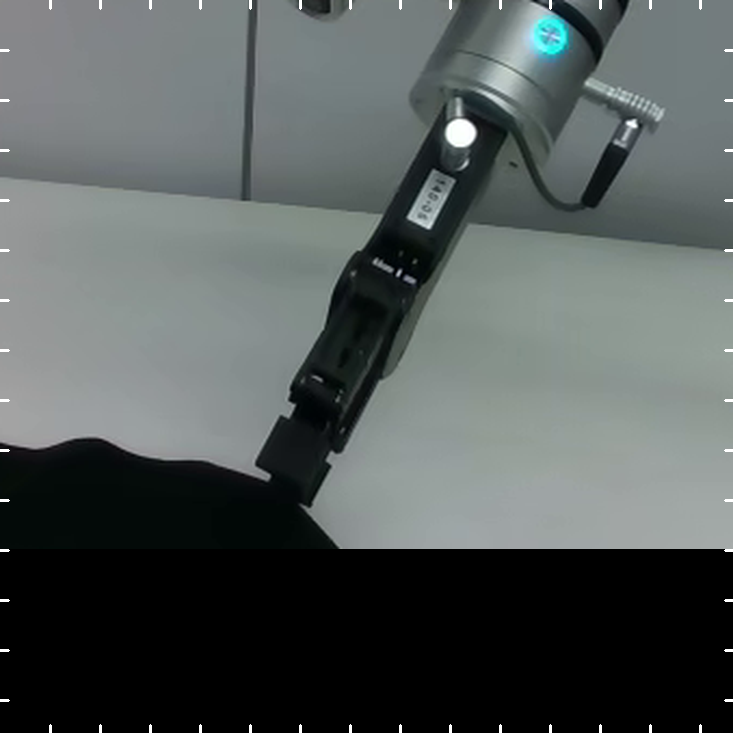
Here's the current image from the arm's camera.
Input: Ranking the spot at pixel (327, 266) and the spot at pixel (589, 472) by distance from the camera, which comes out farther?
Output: the spot at pixel (327, 266)
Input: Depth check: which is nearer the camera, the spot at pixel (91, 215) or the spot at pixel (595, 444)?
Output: the spot at pixel (595, 444)
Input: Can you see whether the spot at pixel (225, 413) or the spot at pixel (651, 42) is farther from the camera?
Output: the spot at pixel (651, 42)
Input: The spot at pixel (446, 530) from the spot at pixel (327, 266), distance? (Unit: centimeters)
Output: 26.6 cm
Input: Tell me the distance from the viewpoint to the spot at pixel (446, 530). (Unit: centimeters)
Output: 49.5 cm
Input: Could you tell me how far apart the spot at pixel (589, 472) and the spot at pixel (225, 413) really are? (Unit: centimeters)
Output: 15.4 cm
